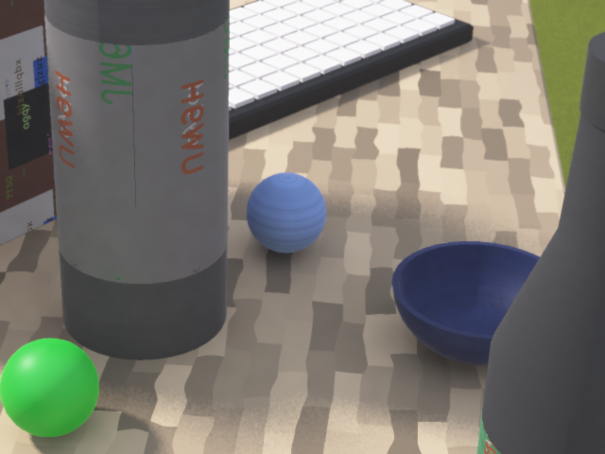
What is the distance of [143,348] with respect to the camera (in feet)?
2.030

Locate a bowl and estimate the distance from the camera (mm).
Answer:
(459, 295), 663 mm

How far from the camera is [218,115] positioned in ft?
1.926

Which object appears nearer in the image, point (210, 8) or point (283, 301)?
point (210, 8)

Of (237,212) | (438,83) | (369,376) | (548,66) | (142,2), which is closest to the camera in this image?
(142,2)

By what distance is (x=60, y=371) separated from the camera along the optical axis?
1.811 feet

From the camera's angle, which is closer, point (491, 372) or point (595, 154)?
point (595, 154)

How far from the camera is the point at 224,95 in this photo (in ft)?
1.931

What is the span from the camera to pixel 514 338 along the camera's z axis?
0.381 metres

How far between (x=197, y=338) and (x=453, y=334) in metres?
0.116

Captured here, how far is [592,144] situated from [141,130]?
0.256 meters

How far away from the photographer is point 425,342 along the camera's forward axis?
615mm

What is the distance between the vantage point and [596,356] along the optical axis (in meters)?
0.364

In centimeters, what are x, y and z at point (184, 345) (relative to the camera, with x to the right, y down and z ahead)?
(-5.3, 5.3, 62.5)

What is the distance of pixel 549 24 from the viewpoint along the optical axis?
3.097m

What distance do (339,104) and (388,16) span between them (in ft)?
0.377

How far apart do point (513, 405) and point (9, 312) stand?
1.093ft

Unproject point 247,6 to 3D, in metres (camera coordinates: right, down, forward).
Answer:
(-0.038, -0.151, 0.958)
